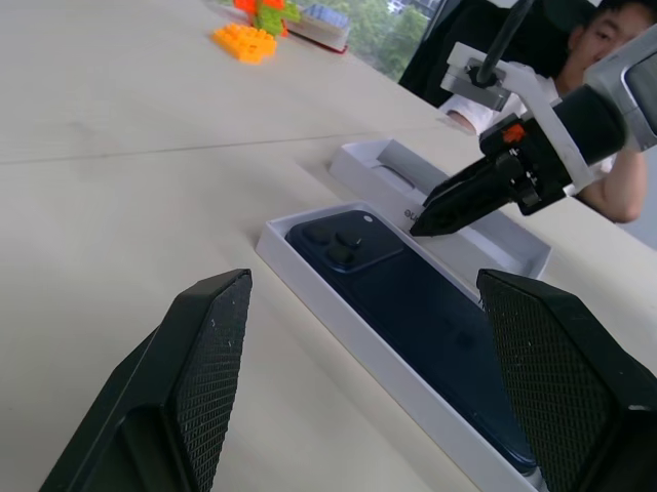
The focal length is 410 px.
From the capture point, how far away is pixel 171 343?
6.6 cm

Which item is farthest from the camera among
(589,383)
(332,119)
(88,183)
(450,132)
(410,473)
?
(450,132)

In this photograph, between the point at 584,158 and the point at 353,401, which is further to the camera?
the point at 584,158

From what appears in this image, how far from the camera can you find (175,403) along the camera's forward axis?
0.192 feet

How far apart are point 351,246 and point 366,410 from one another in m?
0.090

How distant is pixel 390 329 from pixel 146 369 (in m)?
0.141

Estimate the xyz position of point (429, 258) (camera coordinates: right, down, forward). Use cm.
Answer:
(6.3, 0.6, 25.3)

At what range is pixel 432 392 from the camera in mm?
169

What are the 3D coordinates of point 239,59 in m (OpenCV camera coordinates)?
(-0.096, -0.204, 0.429)

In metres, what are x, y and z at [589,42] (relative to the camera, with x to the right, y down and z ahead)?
(0.549, -0.438, 0.836)

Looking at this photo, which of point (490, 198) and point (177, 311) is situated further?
point (490, 198)

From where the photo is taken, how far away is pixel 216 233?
0.690 ft

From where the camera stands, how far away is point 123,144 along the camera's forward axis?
238 millimetres

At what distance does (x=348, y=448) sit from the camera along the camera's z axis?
0.152 m

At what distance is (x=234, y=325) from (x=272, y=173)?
205mm

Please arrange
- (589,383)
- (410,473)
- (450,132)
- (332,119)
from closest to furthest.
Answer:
(589,383)
(410,473)
(332,119)
(450,132)

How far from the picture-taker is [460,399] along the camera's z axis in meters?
0.173

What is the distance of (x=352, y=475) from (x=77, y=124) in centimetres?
23.9

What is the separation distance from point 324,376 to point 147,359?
0.117m

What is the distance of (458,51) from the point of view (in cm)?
24.3

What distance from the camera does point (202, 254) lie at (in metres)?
0.196

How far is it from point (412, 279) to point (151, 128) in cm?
19.2
